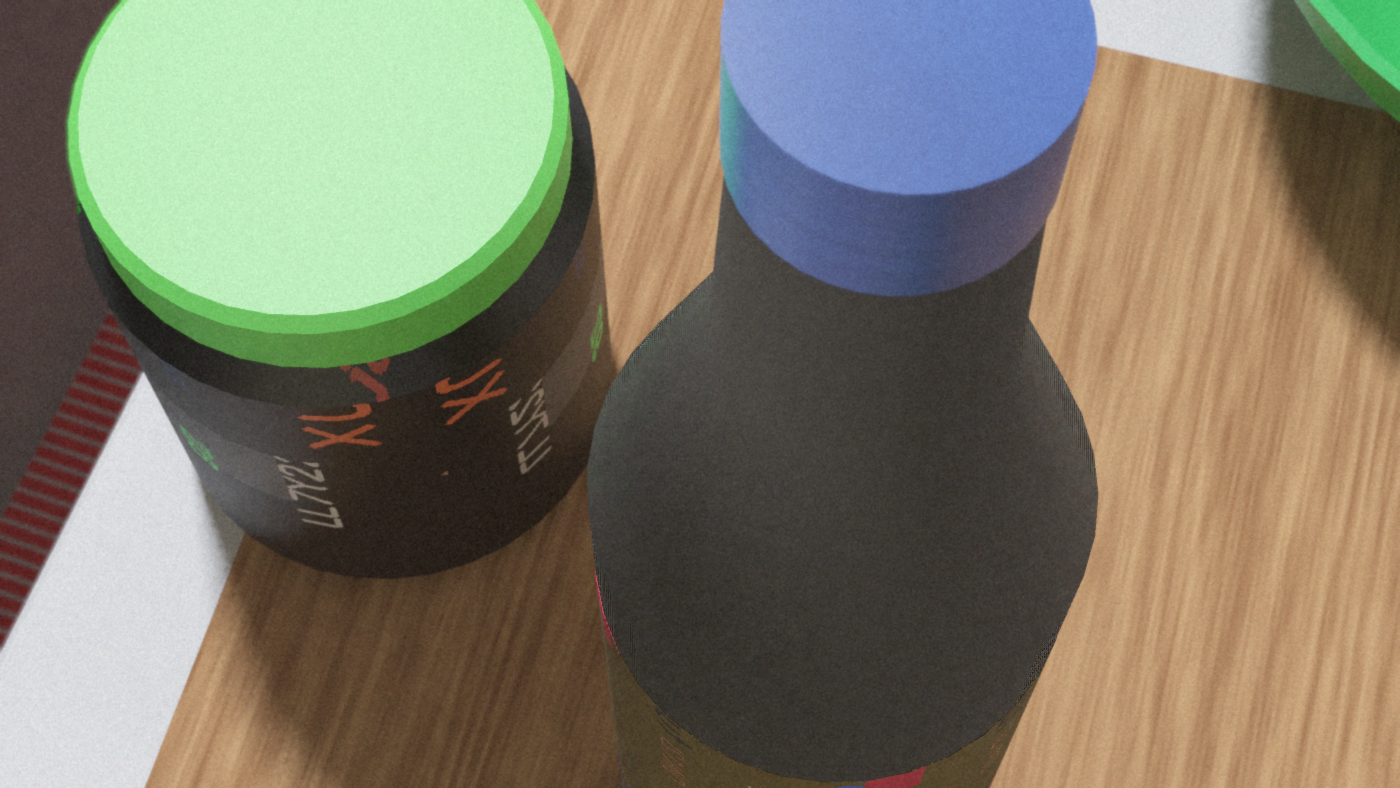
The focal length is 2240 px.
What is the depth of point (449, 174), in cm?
32.4
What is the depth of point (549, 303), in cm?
34.0
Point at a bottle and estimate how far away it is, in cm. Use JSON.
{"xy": [853, 412], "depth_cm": 20.8}
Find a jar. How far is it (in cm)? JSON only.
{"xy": [352, 264], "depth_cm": 31.8}
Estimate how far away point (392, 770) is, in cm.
38.9
